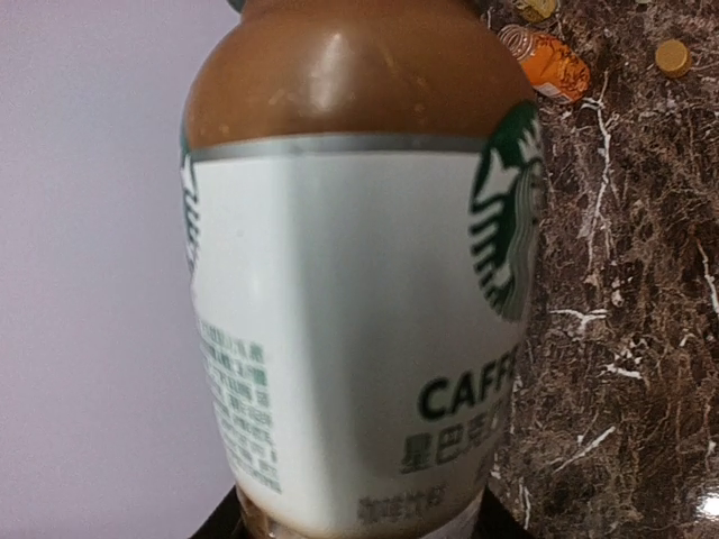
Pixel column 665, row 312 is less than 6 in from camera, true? No.
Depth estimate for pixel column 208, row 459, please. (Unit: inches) Approximately 20.3 in.
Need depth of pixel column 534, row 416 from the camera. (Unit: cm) 37.3 cm or so.
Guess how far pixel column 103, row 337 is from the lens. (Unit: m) About 0.472 m.
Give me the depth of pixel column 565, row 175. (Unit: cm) Somewhere near 38.1 cm.
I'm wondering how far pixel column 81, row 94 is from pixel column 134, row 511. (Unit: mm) It's about 664 mm.
